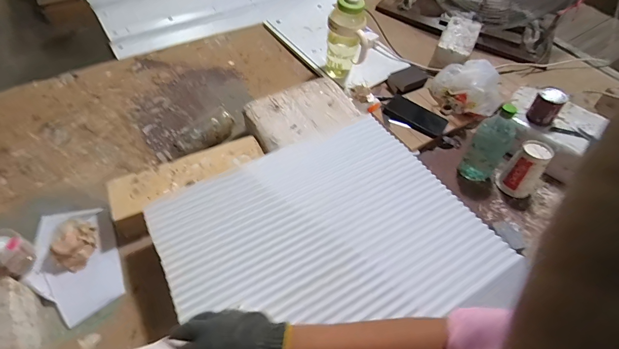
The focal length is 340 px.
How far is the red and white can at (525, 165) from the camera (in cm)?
82.0
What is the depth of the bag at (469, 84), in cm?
99.4
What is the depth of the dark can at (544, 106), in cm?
84.6
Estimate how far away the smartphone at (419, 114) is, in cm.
95.7
